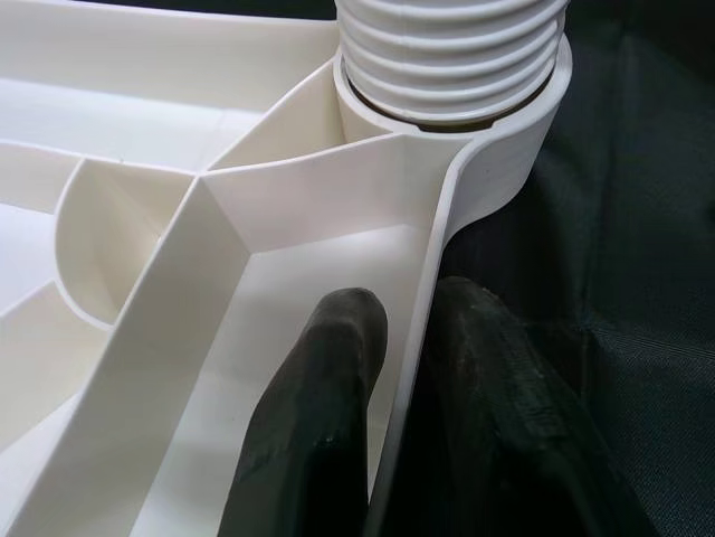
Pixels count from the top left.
Which of the point at column 431, row 250 and the point at column 511, row 248 is at the front, depth-wise?
Answer:
the point at column 431, row 250
Please compare the point at column 478, row 129 and the point at column 171, row 426 and say which is nearer to the camera.
Answer:
the point at column 478, row 129
How far is the socket at column 493, row 145 from the point at column 39, row 326, in cm? Roughly is fine.
Answer:
about 13 cm
From the camera's viewpoint, is the point at column 468, row 338 closer in than the socket at column 493, row 145?
Answer:
yes
What's the z-distance of the point at column 39, row 326 from the camera, in cm? Roughly is fine.
Answer:
about 12 cm
Find the depth of the point at column 173, row 30. Give it in cm. Roughly is fine.
Answer:
about 17 cm
What distance separates the point at column 173, row 30 from the point at column 478, row 129, in cm? Roughly is fine.
Answer:
about 13 cm
